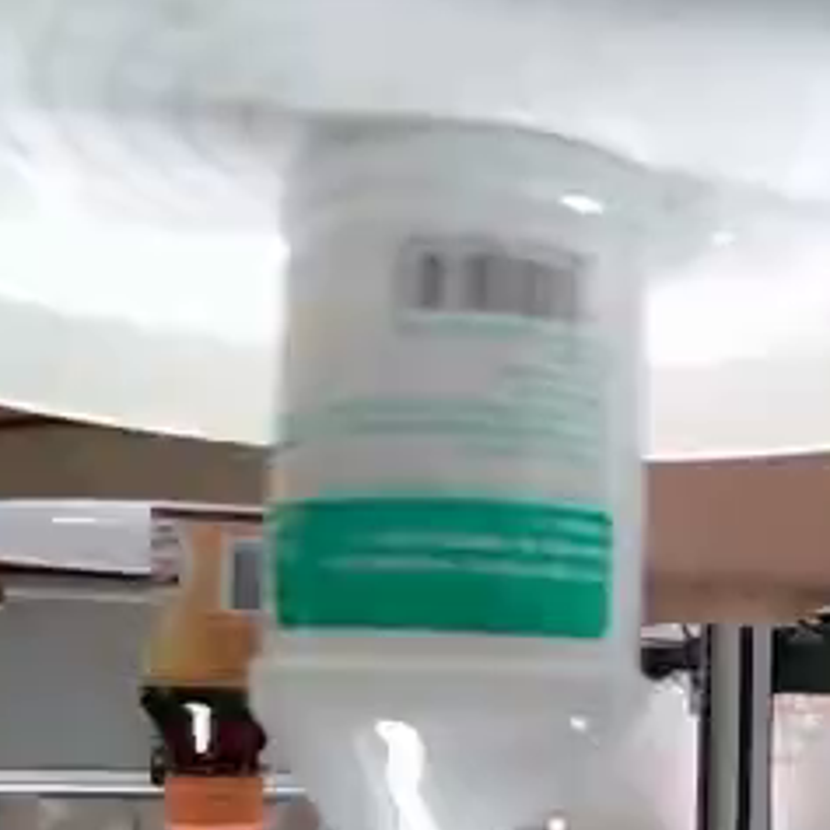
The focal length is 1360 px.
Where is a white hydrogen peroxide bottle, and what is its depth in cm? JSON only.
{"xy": [446, 674], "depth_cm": 13.9}
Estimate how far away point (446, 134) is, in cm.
13.9
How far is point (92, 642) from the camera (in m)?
0.759
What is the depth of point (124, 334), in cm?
19.7
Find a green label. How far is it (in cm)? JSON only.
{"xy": [358, 562], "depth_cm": 13.9}
